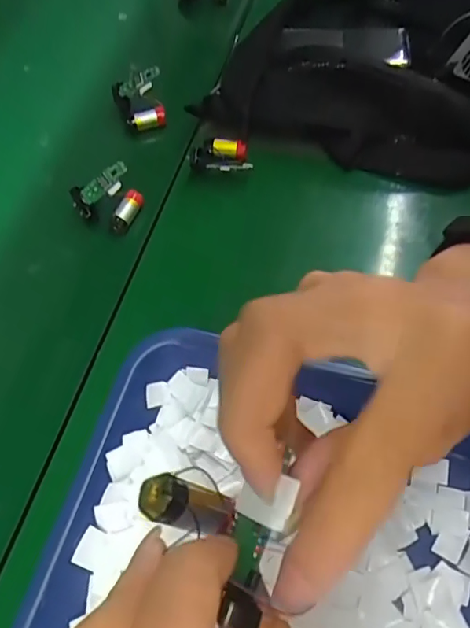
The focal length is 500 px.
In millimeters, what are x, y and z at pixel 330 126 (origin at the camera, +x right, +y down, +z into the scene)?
(82, -162, 431)

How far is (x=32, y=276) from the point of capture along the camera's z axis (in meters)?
0.41

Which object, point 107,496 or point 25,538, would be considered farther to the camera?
point 25,538

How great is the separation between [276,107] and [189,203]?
4.36 inches

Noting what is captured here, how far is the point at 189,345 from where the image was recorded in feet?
1.07

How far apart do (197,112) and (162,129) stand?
0.149 ft

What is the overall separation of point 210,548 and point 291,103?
0.38 m

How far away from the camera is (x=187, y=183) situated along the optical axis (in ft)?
1.39

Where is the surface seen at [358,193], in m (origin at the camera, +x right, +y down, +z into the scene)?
(0.104, -0.102, 0.422)

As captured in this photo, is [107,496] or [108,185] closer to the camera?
[107,496]

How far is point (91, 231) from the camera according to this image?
40.9cm

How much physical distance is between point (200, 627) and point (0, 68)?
592 millimetres

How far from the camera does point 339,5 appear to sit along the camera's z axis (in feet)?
1.79

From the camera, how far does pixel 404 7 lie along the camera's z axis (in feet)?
1.63

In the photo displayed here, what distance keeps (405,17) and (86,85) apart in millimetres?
339

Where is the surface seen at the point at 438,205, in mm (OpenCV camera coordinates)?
(165, -88, 405)

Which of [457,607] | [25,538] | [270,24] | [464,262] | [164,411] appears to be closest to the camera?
[464,262]

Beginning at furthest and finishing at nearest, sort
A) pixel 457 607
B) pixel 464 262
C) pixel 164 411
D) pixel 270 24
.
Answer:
pixel 270 24
pixel 164 411
pixel 457 607
pixel 464 262

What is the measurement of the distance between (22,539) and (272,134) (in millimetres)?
409

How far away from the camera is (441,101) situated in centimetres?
37.9

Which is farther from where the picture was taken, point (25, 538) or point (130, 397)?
point (25, 538)

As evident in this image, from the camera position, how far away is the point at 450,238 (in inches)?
9.62

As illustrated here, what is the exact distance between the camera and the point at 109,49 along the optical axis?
0.56 m
